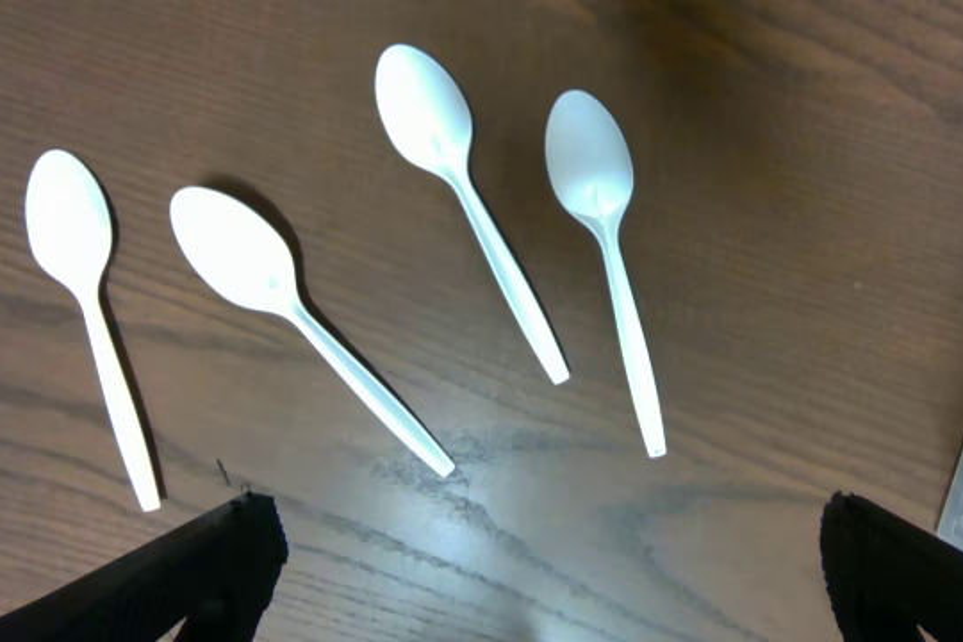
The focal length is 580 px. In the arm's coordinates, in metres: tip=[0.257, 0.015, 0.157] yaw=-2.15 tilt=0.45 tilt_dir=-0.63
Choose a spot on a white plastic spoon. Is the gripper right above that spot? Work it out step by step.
White plastic spoon: at (232, 246)
Going straight down, the gripper lands at: (534, 392)
Gap right in the picture ≈ -0.134 m
Gap up in the picture ≈ 0.064 m
Picture right, in the arm's axes = (cos(yaw), sin(yaw)) = (cos(-2.15), sin(-2.15)) = (-0.547, -0.837)
Picture up, in the arm's axes = (-sin(yaw), cos(yaw)) = (0.837, -0.547)
Move = gap right * picture right + gap up * picture up = -0.134 * (-0.547, -0.837) + 0.064 * (0.837, -0.547) = (0.127, 0.077) m
New position = tip + move = (0.257, 0.015) + (0.127, 0.077) = (0.384, 0.092) m
Distance to move = sqrt(0.127^2 + 0.077^2) = 0.149 m
Lined up (within 0.02 m)? 0.149 >= 0.02, so no
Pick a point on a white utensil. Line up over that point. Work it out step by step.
White utensil: at (427, 122)
Going straight down, the gripper lands at: (534, 392)
Gap right in the picture ≈ -0.048 m
Gap up in the picture ≈ 0.121 m
Picture right, in the arm's axes = (cos(yaw), sin(yaw)) = (cos(-2.15), sin(-2.15)) = (-0.547, -0.837)
Picture up, in the arm's axes = (-sin(yaw), cos(yaw)) = (0.837, -0.547)
Move = gap right * picture right + gap up * picture up = -0.048 * (-0.547, -0.837) + 0.121 * (0.837, -0.547) = (0.128, -0.026) m
New position = tip + move = (0.257, 0.015) + (0.128, -0.026) = (0.385, -0.011) m
Distance to move = sqrt(0.128^2 + (-0.026)^2) = 0.131 m
Lined up before the move (within 0.02 m)? 0.131 >= 0.02, so no
